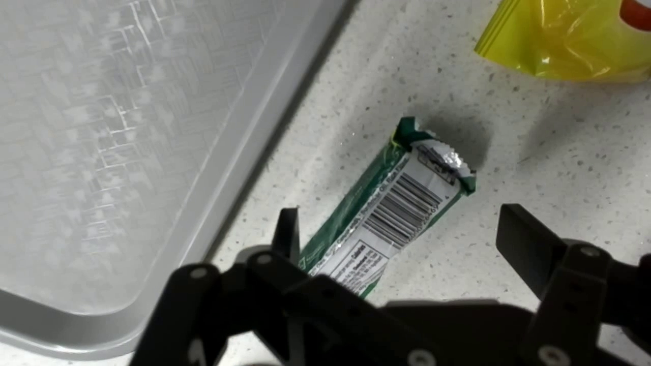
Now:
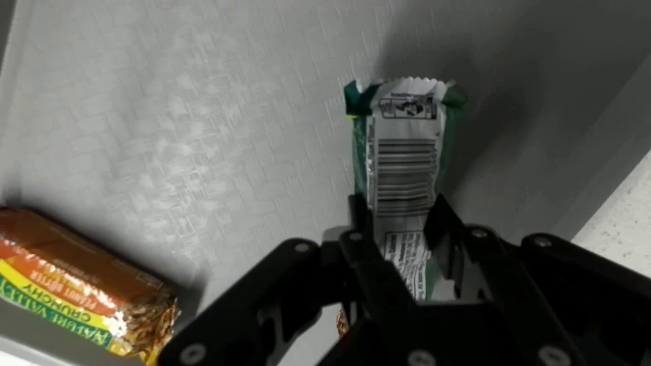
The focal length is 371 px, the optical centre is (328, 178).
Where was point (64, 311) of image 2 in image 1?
out of view
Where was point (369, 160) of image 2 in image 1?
moved
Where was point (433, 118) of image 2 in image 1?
moved
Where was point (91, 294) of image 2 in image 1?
out of view
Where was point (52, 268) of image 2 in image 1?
out of view
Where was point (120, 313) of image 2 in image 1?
out of view
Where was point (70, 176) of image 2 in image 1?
out of view
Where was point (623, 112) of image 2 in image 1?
out of view
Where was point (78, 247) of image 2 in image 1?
out of view
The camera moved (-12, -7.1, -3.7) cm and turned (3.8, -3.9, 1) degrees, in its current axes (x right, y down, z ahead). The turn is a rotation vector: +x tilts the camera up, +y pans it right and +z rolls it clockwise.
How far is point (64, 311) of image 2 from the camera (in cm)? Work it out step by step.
Same point in image 1: out of view, so can't triangulate
Depth ≈ 19.4 cm
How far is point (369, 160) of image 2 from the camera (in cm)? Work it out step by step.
Same point in image 1: it moved, so can't triangulate
Depth ≈ 14.5 cm
